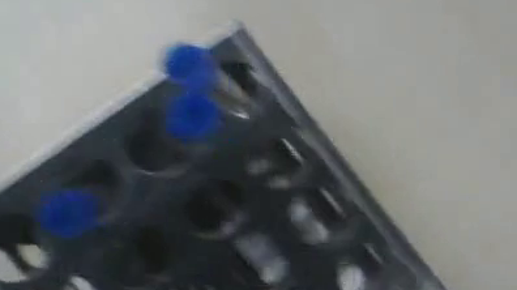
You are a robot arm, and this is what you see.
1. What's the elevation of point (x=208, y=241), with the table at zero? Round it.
3 inches.
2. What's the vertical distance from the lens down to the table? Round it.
11 inches.
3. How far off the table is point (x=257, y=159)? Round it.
3 inches.
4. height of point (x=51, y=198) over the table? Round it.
3 inches.
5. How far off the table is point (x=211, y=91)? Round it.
4 inches.
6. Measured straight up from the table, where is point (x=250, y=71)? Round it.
3 inches.
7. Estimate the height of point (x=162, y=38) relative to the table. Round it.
0 inches.
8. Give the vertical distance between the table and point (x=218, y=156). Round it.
3 inches.
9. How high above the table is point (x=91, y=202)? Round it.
3 inches.
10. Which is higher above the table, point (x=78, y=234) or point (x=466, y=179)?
Point (x=78, y=234).
